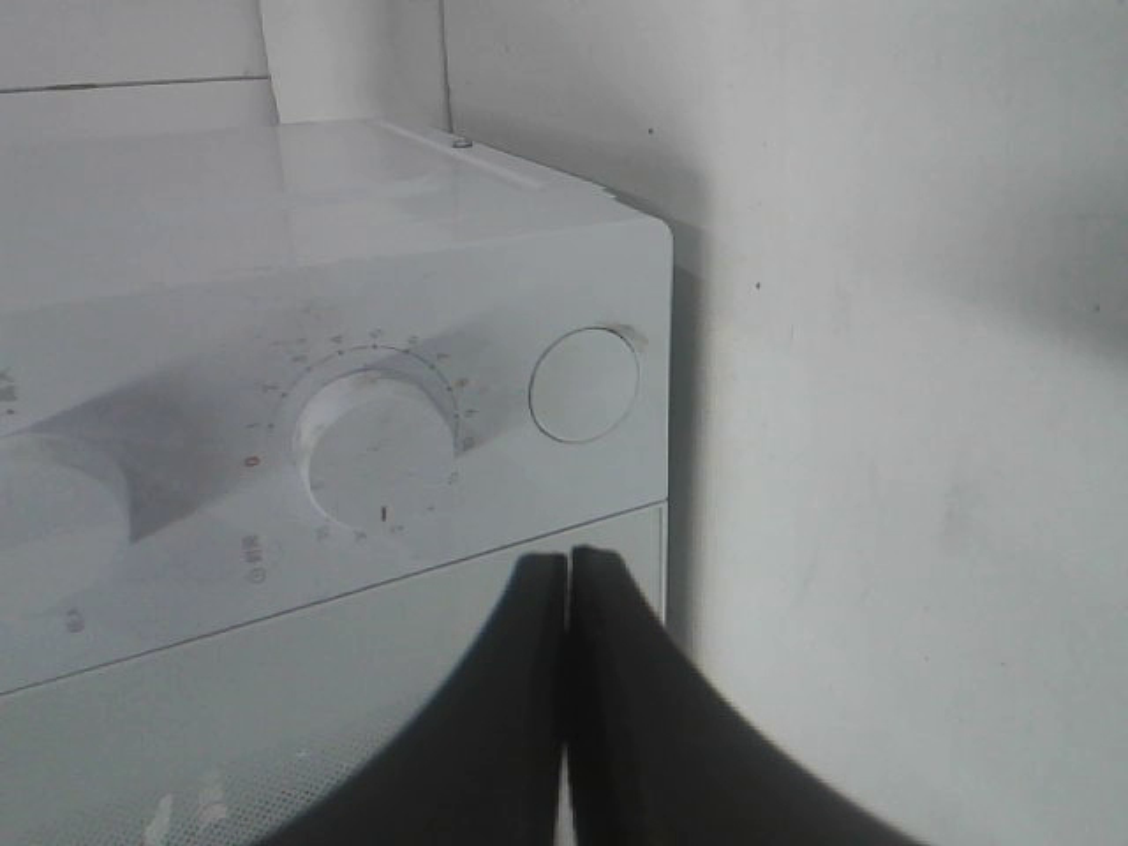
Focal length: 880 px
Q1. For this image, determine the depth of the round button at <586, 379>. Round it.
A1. Approximately 10 inches.

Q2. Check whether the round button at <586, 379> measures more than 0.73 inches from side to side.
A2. Yes.

